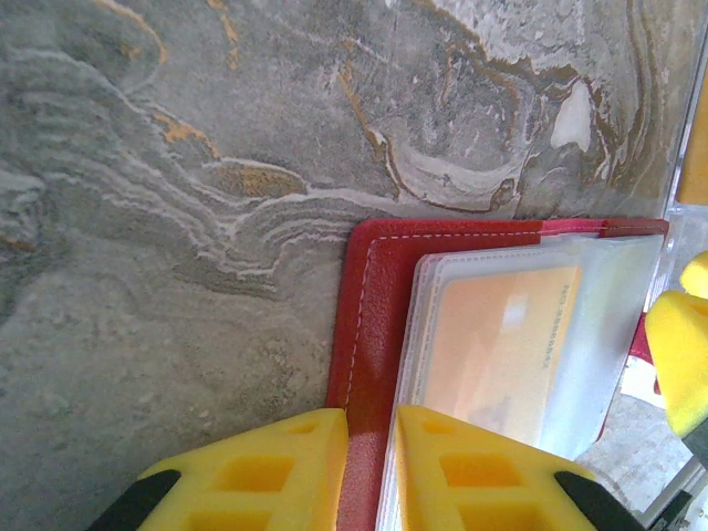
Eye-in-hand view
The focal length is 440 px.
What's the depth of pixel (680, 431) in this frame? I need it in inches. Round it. About 5 inches.
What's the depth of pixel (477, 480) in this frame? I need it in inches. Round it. About 3 inches.
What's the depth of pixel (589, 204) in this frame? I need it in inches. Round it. About 5 inches.
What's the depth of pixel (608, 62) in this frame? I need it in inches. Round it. About 5 inches.
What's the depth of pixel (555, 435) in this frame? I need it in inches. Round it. About 6 inches.
